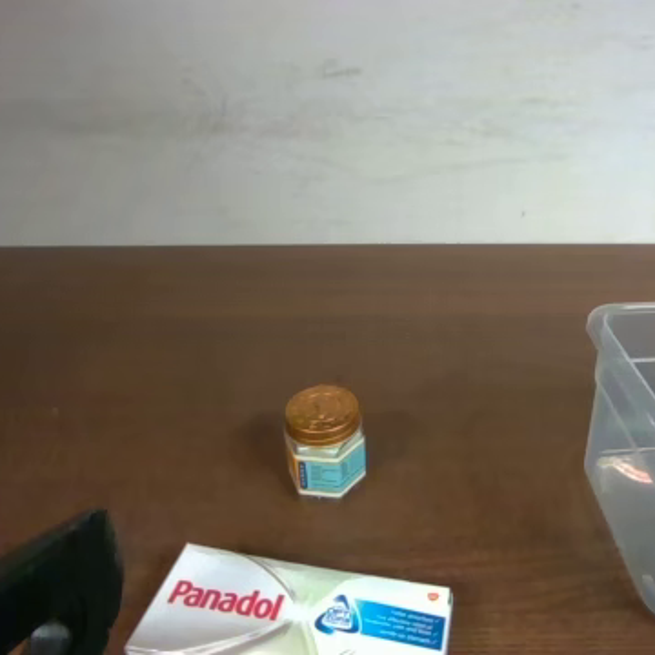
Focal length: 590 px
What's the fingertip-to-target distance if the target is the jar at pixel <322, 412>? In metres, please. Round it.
0.22m
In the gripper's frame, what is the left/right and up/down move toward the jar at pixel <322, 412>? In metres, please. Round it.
left by 0.05m; down by 0.10m
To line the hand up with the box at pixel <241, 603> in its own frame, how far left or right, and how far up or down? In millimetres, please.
left by 68mm; down by 132mm
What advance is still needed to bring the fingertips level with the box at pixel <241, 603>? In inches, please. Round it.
4in
